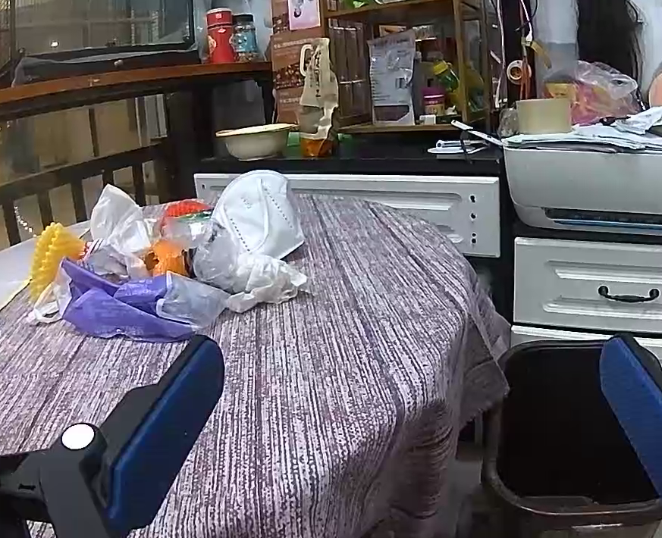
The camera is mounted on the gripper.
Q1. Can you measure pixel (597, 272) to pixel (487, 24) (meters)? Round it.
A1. 0.65 m.

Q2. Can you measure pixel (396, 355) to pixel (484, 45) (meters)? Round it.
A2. 0.94 m.

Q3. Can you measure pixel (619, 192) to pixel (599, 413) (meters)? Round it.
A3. 0.34 m.

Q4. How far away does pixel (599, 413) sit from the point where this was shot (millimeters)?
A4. 562 mm.

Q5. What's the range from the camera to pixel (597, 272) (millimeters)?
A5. 719 mm.

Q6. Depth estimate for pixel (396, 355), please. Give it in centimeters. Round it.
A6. 32 cm.

